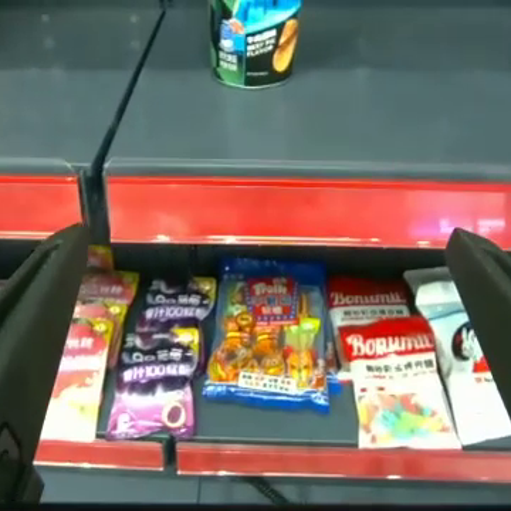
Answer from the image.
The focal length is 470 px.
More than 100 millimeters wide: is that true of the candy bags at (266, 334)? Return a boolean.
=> true
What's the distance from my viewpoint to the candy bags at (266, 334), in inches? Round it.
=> 25 inches
